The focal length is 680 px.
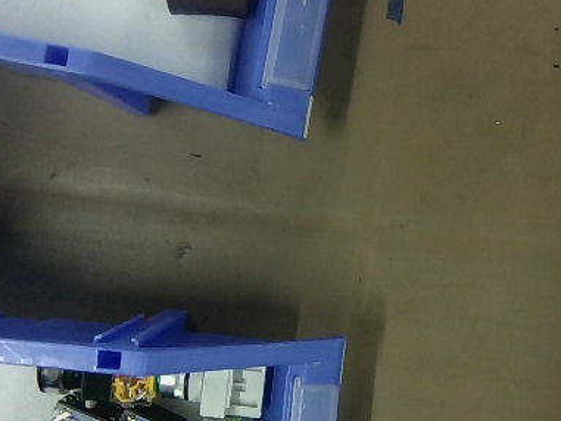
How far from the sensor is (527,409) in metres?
0.432

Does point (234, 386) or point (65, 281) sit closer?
point (234, 386)

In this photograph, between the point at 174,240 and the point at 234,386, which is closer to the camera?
the point at 234,386

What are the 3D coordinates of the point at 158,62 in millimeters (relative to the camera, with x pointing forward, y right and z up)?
(448, -77, 94)

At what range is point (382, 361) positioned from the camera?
1.443 ft

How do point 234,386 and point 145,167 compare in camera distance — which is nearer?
point 234,386

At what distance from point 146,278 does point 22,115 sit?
0.131m

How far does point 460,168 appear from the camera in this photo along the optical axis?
17.22 inches

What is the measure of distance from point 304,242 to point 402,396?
12.1 centimetres

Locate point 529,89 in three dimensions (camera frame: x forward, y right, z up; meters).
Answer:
(0.435, 0.162, 0.079)

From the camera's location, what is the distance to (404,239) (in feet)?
1.442

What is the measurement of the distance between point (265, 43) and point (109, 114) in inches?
5.21

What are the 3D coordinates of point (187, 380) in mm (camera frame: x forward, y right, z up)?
(394, -53, -98)

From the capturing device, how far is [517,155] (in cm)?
43.5

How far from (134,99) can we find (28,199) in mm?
100

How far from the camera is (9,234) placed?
18.08 inches

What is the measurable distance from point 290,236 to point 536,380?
0.188m

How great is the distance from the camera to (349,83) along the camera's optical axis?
0.443 m

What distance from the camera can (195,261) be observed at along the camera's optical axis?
45.0 centimetres

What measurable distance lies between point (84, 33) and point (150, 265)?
15.2 centimetres

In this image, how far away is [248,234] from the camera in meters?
0.447
